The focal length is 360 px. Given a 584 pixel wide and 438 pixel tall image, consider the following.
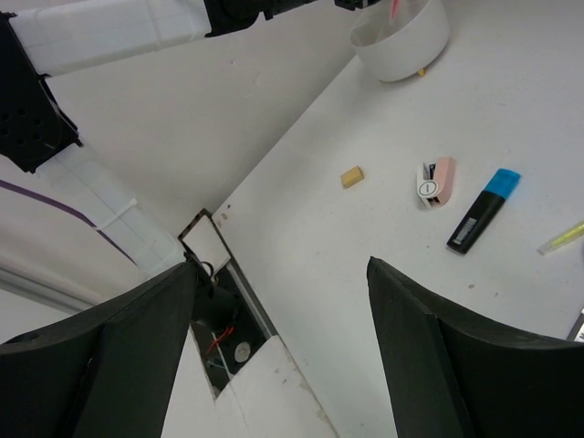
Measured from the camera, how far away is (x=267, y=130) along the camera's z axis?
808mm

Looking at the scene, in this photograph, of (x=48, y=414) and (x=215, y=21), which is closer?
(x=48, y=414)

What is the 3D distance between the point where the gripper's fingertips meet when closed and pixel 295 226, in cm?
44.6

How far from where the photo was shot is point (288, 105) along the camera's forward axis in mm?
802

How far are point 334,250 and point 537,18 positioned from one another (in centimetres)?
43.2

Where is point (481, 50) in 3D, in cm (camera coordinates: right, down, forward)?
(28.3, -25.7, 53.6)

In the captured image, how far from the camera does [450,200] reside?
43.5 centimetres

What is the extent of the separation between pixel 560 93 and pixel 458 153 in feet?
0.413

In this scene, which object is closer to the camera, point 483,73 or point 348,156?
point 483,73

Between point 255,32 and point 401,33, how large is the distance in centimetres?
31.3

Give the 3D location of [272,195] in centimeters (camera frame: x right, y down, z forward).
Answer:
(-4.0, -4.9, 68.5)

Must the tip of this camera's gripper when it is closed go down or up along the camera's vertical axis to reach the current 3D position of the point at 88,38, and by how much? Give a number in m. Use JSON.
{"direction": "up", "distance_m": 0.195}

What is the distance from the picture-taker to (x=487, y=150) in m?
0.438

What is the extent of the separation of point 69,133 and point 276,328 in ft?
1.128

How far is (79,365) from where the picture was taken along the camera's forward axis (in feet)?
0.228

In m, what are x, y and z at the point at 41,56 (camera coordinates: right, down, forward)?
(-0.232, -0.152, 0.328)

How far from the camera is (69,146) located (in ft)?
1.210

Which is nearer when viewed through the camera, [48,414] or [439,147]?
[48,414]

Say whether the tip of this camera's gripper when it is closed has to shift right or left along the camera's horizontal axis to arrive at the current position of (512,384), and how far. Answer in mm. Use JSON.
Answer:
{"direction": "right", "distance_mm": 37}

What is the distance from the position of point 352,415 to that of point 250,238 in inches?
14.26

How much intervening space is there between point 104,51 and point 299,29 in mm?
494

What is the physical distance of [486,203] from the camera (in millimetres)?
386

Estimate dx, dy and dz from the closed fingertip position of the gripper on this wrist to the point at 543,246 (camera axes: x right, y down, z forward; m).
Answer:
(0.242, 0.005, 0.188)

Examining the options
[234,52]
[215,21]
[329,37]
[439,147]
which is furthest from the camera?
[329,37]

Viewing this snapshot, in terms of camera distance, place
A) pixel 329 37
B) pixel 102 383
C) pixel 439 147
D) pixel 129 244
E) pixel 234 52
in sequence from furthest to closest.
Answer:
pixel 329 37 → pixel 234 52 → pixel 439 147 → pixel 129 244 → pixel 102 383

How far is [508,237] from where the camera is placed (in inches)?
14.43

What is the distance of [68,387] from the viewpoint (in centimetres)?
6.7
